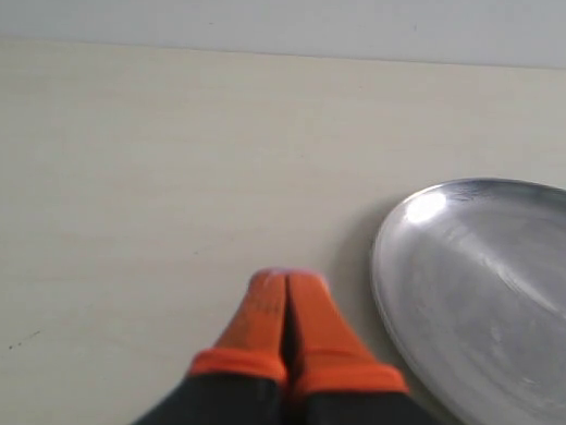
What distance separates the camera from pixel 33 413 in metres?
0.281

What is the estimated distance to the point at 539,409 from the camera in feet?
1.016

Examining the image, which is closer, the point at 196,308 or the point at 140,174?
the point at 196,308

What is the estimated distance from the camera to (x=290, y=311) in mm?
100

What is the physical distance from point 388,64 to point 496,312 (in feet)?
1.264

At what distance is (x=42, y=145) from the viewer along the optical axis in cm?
45.8

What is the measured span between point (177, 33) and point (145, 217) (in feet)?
1.032

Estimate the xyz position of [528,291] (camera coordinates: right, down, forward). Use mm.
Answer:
(169, 54, 377)

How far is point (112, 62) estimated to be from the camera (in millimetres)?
592

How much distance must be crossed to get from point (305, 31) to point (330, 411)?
61.5 cm

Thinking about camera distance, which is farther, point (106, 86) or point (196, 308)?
point (106, 86)

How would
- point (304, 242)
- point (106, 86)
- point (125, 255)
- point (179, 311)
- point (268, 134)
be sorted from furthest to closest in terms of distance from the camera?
point (106, 86) → point (268, 134) → point (304, 242) → point (125, 255) → point (179, 311)

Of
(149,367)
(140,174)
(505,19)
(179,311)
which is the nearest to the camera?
(149,367)

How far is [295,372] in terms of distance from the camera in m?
0.097

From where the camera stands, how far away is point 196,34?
0.628 meters

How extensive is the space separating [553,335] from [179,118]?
359 mm

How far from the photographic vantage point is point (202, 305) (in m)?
0.342

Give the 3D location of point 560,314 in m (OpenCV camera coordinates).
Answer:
(0.184, 0.067, 0.364)

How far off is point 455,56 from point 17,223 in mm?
537

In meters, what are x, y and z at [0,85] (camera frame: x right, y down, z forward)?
(-0.280, -0.126, 0.530)

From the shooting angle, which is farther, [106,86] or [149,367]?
[106,86]

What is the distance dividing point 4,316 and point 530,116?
529 mm

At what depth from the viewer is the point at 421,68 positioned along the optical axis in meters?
0.655
